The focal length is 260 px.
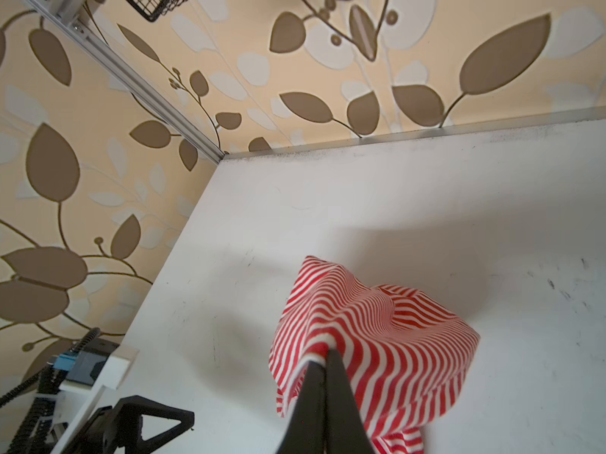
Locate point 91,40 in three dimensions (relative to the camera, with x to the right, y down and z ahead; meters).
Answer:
(-0.469, -0.393, 0.603)

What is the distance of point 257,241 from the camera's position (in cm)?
54.6

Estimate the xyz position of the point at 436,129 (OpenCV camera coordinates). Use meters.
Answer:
(0.239, -0.163, 0.432)

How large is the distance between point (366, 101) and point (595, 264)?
38.1cm

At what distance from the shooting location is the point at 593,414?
200 millimetres

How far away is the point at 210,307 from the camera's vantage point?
534 millimetres

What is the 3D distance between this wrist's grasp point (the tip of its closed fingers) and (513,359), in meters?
0.267

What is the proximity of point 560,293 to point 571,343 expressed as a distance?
0.148 feet

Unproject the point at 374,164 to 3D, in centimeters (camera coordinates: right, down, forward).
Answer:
(13.6, -11.0, 46.1)

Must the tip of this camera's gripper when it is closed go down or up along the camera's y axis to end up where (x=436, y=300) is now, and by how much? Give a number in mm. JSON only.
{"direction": "down", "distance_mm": 38}

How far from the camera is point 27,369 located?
603mm

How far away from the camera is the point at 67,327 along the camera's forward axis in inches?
25.36

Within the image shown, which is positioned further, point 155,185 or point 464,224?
point 155,185

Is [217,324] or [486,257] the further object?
[217,324]

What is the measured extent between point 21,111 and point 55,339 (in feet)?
1.516

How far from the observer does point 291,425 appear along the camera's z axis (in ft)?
0.212

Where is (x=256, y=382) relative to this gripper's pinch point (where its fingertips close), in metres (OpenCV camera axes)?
(-0.075, 0.173, 0.303)

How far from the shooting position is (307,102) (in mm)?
517

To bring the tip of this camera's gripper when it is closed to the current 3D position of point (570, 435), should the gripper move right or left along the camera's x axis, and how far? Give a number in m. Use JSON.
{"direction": "right", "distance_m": 0.224}

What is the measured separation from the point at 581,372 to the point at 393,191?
0.940ft

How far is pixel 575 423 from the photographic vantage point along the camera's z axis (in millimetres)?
204

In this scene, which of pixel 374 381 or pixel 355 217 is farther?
pixel 355 217

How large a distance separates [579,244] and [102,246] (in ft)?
2.955

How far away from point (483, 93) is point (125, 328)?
0.947 m

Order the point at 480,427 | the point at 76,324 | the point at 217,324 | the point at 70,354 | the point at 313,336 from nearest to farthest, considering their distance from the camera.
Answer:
the point at 313,336 → the point at 480,427 → the point at 70,354 → the point at 217,324 → the point at 76,324

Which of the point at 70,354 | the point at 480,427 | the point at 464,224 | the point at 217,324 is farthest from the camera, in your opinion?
the point at 217,324

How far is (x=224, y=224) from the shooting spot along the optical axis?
2.108 ft
